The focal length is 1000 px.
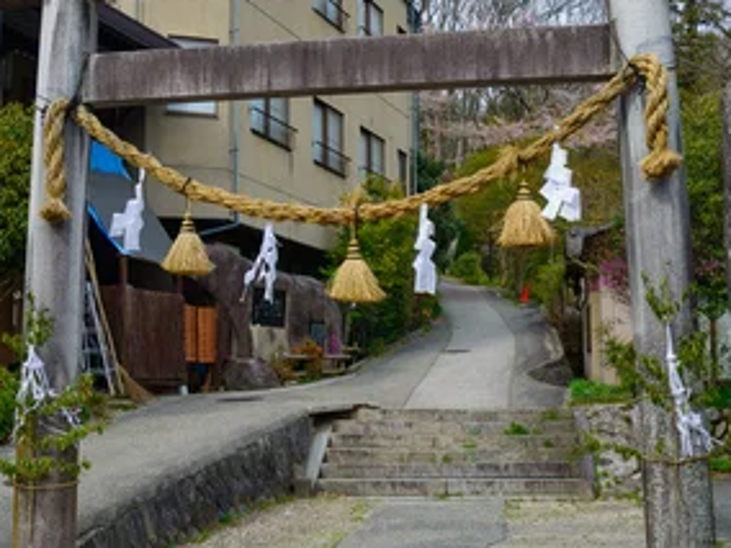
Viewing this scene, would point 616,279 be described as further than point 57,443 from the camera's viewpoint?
Yes

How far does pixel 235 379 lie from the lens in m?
19.9

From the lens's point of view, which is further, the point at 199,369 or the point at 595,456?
the point at 199,369

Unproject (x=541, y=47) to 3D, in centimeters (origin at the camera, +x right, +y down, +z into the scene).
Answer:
(111, -142, 634)

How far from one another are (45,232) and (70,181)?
40 cm

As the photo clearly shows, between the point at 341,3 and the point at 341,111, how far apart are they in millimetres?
2774

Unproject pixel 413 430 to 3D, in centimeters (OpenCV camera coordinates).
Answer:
(74, 243, 1549)

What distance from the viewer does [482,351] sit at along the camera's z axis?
25.3m

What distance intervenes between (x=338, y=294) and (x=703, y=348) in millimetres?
2392

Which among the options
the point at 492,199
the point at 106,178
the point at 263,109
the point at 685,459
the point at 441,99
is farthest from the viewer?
the point at 441,99

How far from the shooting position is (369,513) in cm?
1188

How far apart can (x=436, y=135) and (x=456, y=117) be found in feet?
3.48

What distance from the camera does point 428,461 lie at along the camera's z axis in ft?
47.2

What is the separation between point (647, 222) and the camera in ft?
19.5

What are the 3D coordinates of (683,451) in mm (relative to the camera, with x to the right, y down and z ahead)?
(1782, 996, 5606)

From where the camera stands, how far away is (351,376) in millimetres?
22089

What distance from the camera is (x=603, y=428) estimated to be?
47.4 feet

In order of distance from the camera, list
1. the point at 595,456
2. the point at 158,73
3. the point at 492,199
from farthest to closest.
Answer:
the point at 492,199 → the point at 595,456 → the point at 158,73

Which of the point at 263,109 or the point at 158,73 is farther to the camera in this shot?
the point at 263,109

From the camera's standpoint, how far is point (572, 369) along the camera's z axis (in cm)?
2334

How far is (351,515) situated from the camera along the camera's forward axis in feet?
38.4

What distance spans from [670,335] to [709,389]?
0.55 metres

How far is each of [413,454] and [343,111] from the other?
42.7ft
